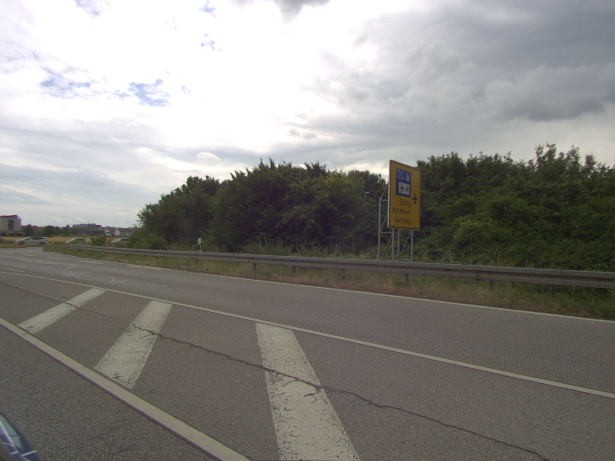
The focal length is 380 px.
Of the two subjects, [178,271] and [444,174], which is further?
[444,174]

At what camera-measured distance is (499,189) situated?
64.0 ft

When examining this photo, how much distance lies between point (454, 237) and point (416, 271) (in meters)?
9.42

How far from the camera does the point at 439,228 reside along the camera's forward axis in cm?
1936

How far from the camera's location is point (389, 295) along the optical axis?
932cm

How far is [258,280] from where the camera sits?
12470 mm

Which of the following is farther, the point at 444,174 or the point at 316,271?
the point at 444,174

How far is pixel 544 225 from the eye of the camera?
53.9ft

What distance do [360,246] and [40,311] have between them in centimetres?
1627

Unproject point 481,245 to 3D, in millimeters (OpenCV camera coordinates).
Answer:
(7643, 643, 16951)

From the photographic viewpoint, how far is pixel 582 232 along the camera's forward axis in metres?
15.7

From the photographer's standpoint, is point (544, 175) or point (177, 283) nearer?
point (177, 283)

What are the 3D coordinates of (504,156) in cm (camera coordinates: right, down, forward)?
(1116, -409, 2189)

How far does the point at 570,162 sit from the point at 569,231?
6.14 metres

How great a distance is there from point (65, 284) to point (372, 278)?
9.43 meters

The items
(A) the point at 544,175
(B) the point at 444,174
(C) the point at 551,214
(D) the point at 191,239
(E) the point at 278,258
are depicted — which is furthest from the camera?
(D) the point at 191,239

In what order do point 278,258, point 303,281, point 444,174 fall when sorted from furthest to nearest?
1. point 444,174
2. point 278,258
3. point 303,281

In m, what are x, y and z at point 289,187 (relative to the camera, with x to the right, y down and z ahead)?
(-1.10, -2.56, 23.55)

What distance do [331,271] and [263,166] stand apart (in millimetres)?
15216

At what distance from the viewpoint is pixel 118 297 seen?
360 inches

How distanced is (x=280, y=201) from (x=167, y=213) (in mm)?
12770

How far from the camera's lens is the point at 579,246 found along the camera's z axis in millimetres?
15526

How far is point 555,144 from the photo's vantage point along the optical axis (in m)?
20.7
